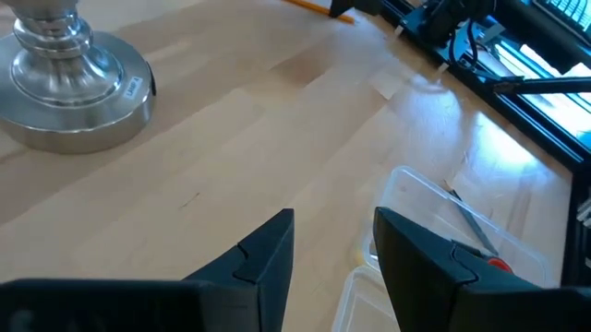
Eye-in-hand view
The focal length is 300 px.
### Note to self: check how much farther the spot at 304,23 is from the camera than the spot at 245,53. (in inches)
3.1 inches

### Checking: how far is the spot at 262,179 from my camera right now in inches?
12.4 inches

### Depth reading at the spot at 460,120 in inches?
19.5 inches

